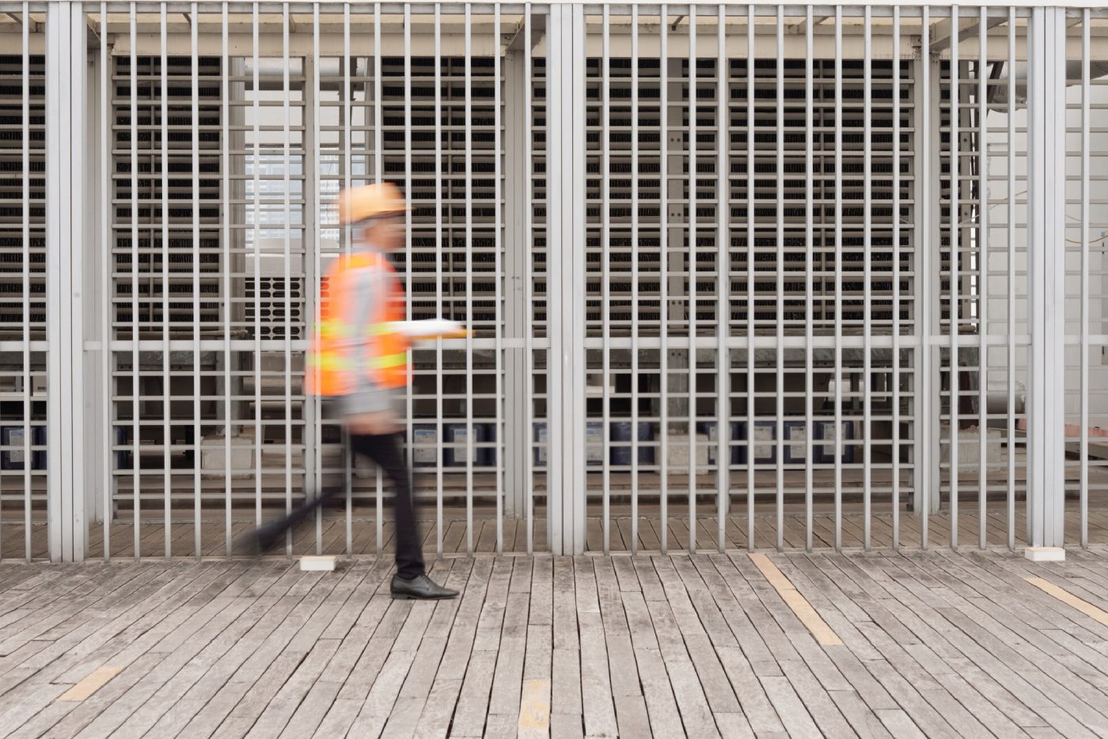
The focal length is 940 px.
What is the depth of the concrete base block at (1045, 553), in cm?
656.6
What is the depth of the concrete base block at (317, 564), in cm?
634.0
